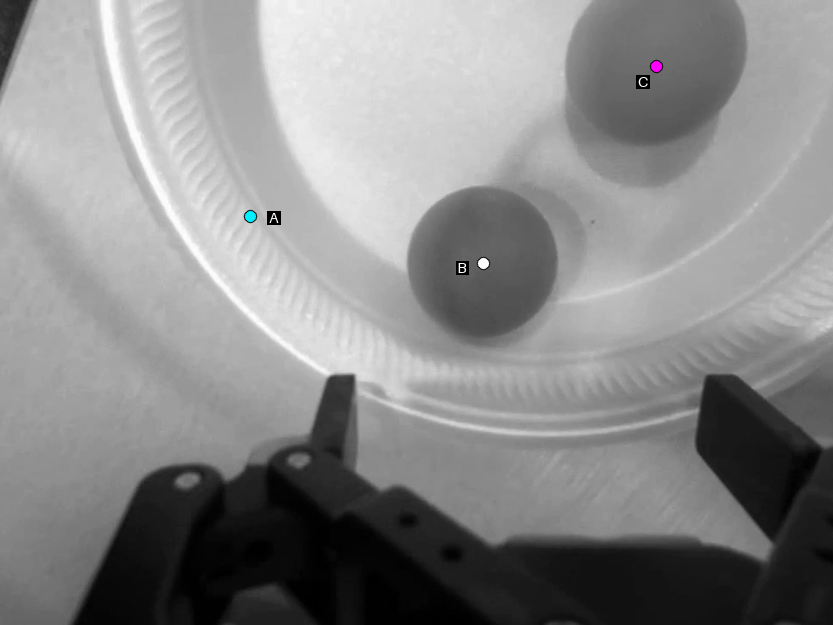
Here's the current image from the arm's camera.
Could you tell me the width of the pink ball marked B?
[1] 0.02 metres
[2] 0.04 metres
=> 2
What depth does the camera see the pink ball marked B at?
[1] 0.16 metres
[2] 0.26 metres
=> 1
